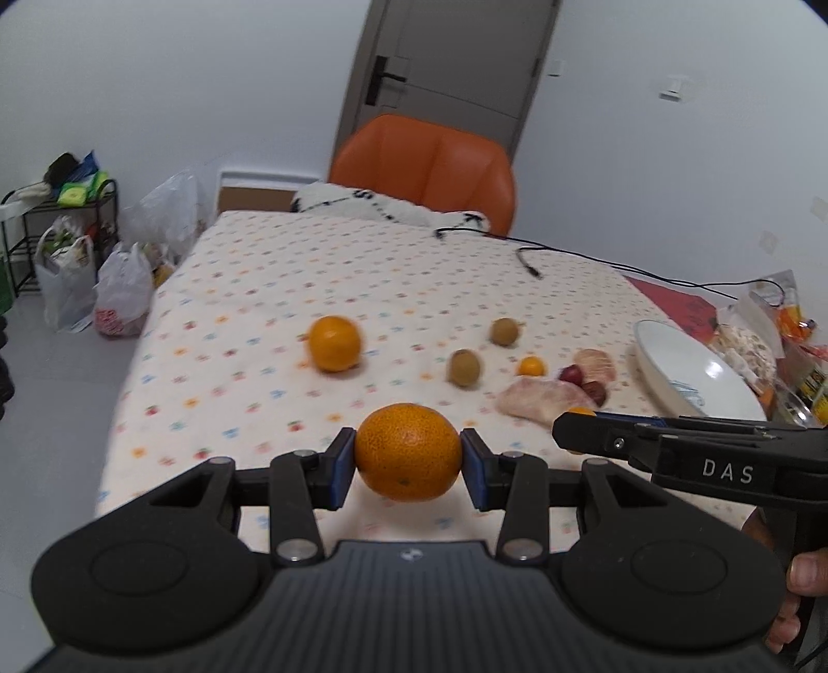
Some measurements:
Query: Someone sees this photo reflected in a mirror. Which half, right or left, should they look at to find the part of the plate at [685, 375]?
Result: left
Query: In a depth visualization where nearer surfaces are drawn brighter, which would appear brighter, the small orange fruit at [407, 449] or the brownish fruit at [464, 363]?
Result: the small orange fruit
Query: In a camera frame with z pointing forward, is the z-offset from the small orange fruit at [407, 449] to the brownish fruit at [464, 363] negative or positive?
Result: positive
